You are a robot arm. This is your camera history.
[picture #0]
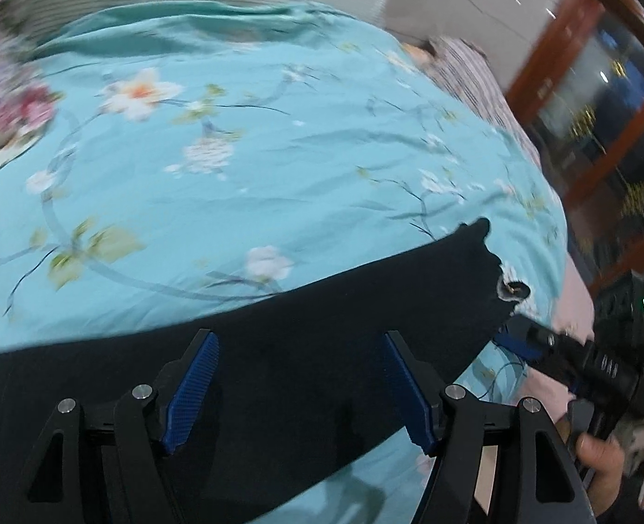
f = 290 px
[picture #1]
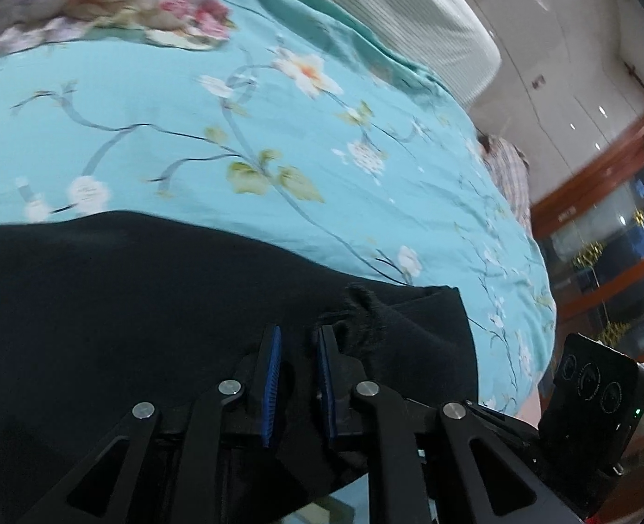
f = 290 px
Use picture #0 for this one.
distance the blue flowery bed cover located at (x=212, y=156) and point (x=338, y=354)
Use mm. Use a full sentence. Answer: The Euclidean distance from the blue flowery bed cover located at (x=212, y=156) to point (x=338, y=354) measures 199 millimeters.
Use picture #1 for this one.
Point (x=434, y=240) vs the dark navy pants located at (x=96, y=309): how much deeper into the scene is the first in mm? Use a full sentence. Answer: Taking the dark navy pants located at (x=96, y=309) as the reference, point (x=434, y=240) is farther away by 198 millimeters.
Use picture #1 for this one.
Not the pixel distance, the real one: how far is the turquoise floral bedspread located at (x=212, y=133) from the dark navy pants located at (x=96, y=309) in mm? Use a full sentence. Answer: The straight-line distance between the turquoise floral bedspread located at (x=212, y=133) and the dark navy pants located at (x=96, y=309) is 152 millimeters.
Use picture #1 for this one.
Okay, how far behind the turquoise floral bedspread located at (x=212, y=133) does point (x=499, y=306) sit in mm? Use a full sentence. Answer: The depth gap between the turquoise floral bedspread located at (x=212, y=133) and the farther point (x=499, y=306) is 161 millimeters.
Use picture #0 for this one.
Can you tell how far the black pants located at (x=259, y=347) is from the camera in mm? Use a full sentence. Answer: The scene depth at the black pants located at (x=259, y=347) is 164 millimeters.
